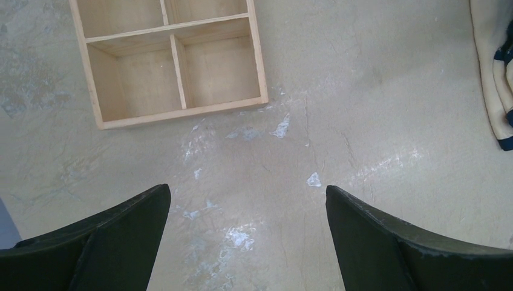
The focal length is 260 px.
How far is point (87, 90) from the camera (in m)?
0.287
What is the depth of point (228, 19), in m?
0.232
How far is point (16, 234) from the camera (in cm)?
30.0
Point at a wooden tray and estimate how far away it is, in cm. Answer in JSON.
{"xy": [182, 66], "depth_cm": 26.1}
